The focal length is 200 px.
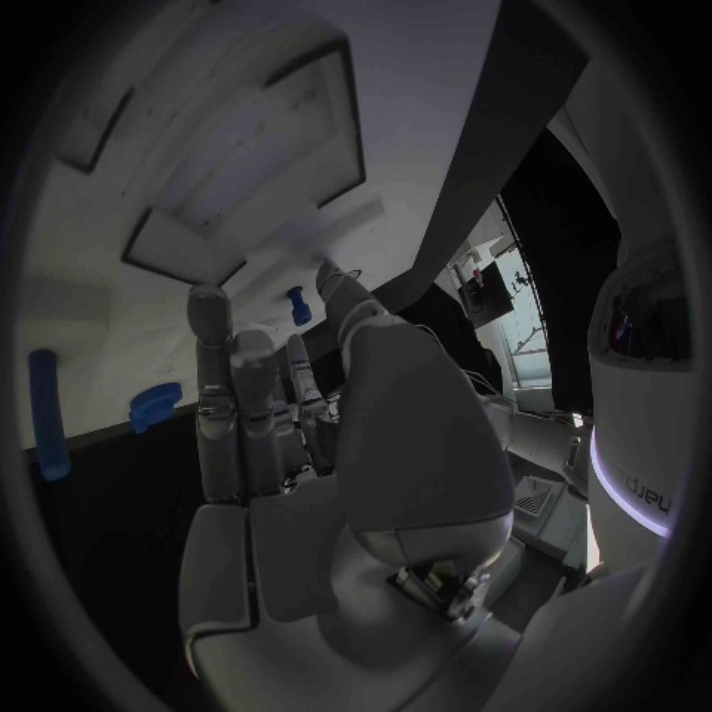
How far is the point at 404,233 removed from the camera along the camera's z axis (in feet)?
0.50

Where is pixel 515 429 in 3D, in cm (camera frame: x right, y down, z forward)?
(42.1, 15.2, 39.6)

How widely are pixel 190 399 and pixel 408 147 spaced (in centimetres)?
34.7

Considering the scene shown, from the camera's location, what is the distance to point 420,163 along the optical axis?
0.08 m

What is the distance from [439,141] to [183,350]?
0.20 m

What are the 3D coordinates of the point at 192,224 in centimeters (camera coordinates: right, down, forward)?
(-4.3, -2.8, 4.0)

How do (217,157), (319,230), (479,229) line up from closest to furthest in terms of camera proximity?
1. (217,157)
2. (319,230)
3. (479,229)

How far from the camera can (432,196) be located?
0.384 feet

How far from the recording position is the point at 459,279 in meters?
1.56

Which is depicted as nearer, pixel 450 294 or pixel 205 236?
pixel 205 236

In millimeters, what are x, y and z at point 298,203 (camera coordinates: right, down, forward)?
(-17, -40, 57)

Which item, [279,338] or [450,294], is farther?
[450,294]

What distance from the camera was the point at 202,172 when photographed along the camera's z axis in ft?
0.10

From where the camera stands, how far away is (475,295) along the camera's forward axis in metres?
1.57

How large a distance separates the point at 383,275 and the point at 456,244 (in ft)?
0.47

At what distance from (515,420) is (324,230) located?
1.874 ft

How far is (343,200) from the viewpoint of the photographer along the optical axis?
8.5 centimetres

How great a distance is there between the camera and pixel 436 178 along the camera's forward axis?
0.10 meters

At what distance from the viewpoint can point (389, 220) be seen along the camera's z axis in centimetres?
12.2

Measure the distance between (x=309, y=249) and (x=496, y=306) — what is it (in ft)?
5.97

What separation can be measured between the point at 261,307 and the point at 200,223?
0.318 feet

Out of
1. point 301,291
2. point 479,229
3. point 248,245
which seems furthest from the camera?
point 479,229

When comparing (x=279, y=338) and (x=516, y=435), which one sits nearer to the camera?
(x=279, y=338)
